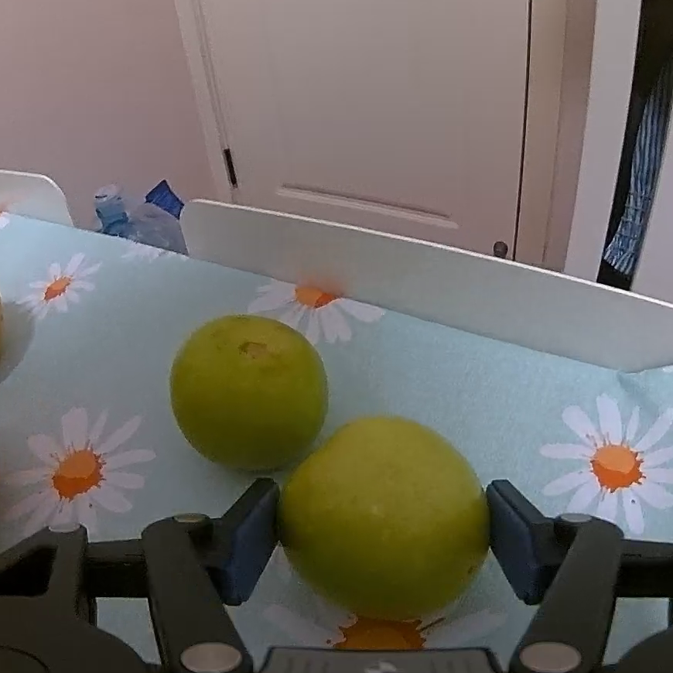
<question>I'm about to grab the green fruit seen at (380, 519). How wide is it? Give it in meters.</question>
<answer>0.047 meters</answer>
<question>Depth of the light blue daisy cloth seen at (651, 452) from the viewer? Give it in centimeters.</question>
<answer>18.3 centimeters</answer>
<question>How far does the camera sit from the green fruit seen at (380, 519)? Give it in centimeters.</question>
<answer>11.6 centimeters</answer>
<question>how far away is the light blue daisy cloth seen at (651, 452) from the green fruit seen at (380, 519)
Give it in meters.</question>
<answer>0.116 meters</answer>
